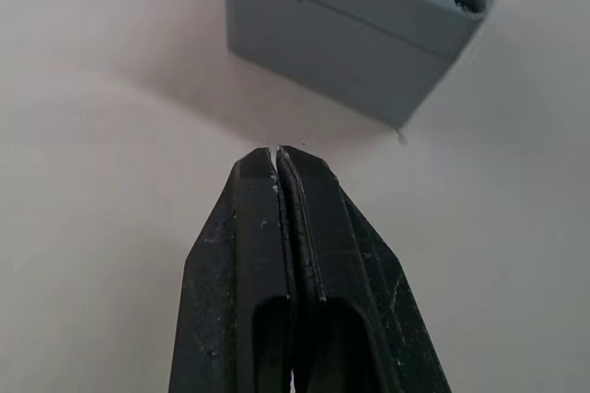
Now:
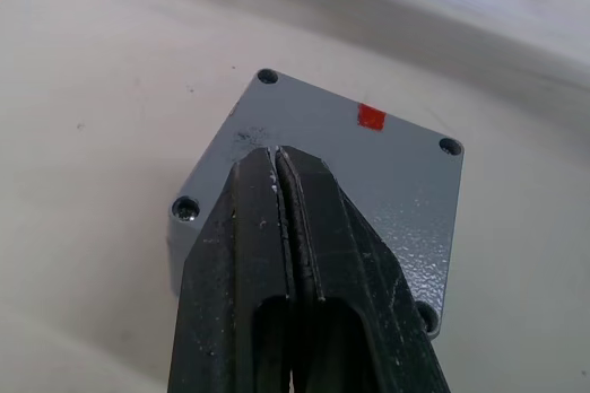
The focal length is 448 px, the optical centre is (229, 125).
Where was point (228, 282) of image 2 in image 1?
on the gripper
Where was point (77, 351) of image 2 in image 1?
[157, 100]
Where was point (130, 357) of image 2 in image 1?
[207, 106]
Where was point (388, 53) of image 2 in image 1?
out of view
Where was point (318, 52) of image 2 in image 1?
out of view
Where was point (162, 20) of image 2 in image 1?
out of view
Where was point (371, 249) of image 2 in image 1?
on the gripper
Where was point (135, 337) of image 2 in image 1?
[210, 90]
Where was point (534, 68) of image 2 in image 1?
out of view
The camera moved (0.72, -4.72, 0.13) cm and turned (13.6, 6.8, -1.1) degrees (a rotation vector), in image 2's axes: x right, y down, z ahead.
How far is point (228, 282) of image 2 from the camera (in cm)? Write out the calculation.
Match in image 1: it moves with the camera, so can't triangulate
Estimated depth ≈ 6.0 cm
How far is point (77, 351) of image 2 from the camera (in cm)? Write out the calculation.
Match in image 1: (157, 100)
Lens distortion: small
Corrected for the turn = (157, 100) rotated by (-13.6, -6.8, 1.1) degrees = (99, 206)
Parallax in y = 206 - 351 = -145 px
Pixels from centre = 206 - 125 = 81 px
Depth = (focal length × move down - pixels from centre × move ahead) / parallax = (448 × (-4.72) - 81 × 0.13) / (-145) = (-2114.56 - 10.53) / (-145) = -2125.09 / (-145) = 14.7 cm
